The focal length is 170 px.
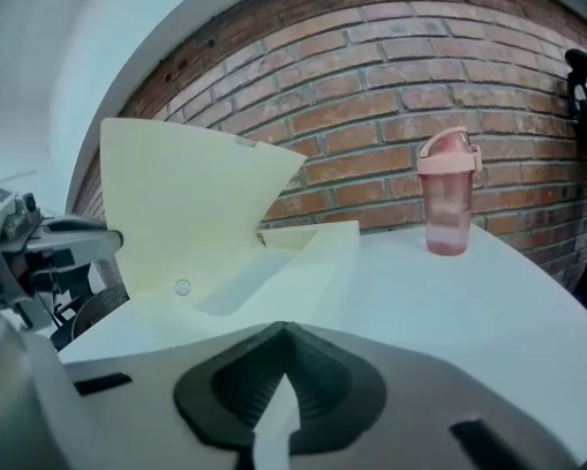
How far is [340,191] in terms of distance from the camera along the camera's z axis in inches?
14.68

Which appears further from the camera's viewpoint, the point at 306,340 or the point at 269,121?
the point at 269,121

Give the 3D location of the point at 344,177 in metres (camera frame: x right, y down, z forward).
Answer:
(0.110, -0.125, 0.360)

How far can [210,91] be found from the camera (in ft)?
1.20

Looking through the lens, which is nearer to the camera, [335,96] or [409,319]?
[409,319]

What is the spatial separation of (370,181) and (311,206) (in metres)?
0.14

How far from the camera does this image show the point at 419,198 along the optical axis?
0.33 m

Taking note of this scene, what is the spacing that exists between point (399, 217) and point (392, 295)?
0.22 m

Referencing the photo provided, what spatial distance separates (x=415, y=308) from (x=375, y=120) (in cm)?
34.3

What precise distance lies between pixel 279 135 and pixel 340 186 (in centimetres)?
18.1

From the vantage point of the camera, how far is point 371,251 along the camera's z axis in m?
0.31

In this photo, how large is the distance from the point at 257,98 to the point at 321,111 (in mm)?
157

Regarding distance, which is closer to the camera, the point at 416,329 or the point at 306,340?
the point at 306,340

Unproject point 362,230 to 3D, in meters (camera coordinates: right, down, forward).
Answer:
(0.160, -0.011, 0.388)

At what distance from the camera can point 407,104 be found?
26.7 cm

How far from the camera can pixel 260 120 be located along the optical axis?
0.36 metres

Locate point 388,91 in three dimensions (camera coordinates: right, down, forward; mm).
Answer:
(193, -289, 270)

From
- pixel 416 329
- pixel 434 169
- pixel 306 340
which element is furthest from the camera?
pixel 434 169

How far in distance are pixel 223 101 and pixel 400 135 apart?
0.43 meters

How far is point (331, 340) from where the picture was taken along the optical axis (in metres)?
0.08

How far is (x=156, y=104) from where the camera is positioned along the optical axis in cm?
41.9

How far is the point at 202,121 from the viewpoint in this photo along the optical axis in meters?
0.40

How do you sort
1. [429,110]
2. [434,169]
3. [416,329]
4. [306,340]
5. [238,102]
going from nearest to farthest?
[306,340], [416,329], [434,169], [429,110], [238,102]
